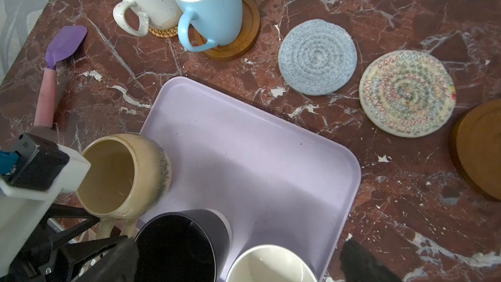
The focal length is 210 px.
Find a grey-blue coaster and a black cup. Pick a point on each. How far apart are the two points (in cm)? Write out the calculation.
Grey-blue coaster: at (318, 55), depth ≈ 29.5 cm
Black cup: at (183, 241), depth ≈ 27.7 cm
Difference in the image plane ≈ 30.2 cm
Depth difference = 29.5 − 27.7 = 1.8 cm
Total distance = √(difference in the image plane² + depth difference²) = √(30.2² + 1.8²) = 30.3 cm
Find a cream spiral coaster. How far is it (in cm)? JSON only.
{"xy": [407, 91], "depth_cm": 26.1}
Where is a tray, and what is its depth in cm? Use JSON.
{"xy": [254, 168], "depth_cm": 29.0}
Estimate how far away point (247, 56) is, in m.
0.327
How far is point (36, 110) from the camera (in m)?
0.370
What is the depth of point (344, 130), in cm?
27.6
